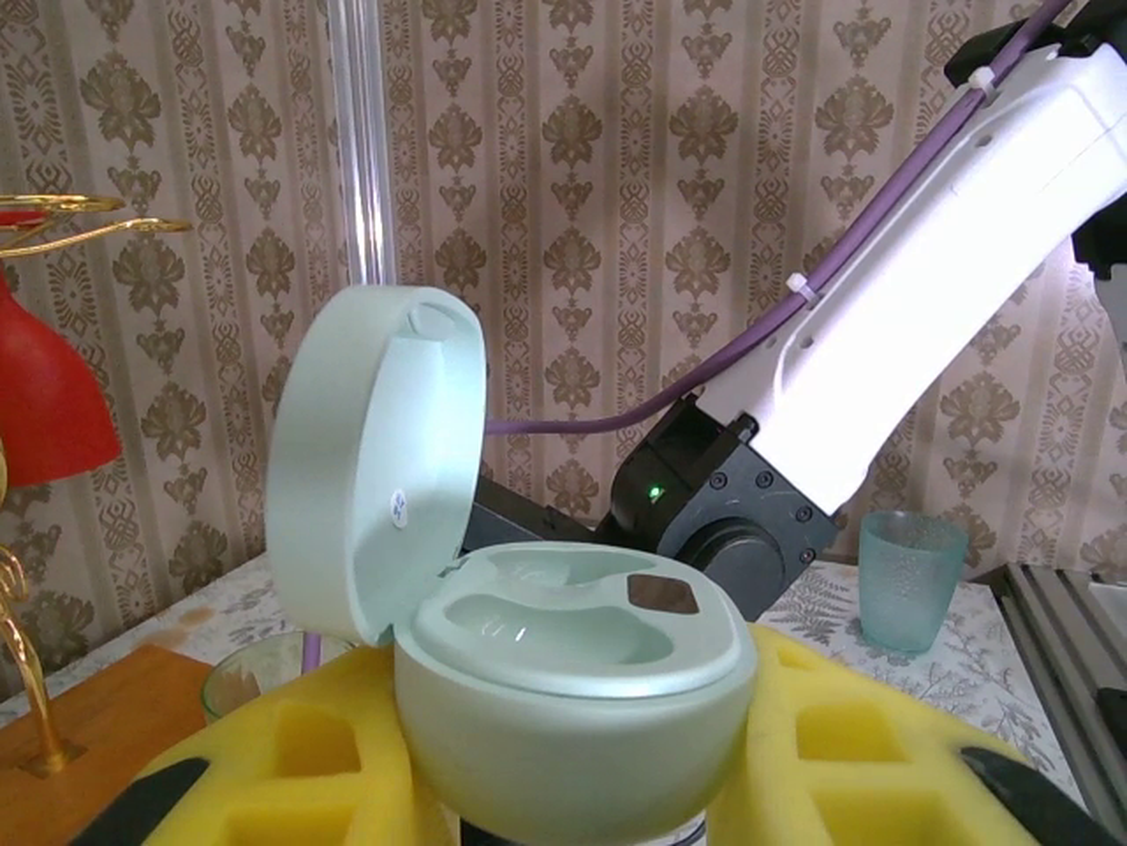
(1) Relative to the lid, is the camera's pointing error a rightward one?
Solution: yes
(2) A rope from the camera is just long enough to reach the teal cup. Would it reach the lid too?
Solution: yes
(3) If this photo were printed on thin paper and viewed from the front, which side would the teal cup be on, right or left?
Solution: right
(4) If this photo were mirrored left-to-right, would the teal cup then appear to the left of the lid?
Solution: yes
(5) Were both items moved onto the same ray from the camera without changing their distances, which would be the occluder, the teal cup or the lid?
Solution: the lid
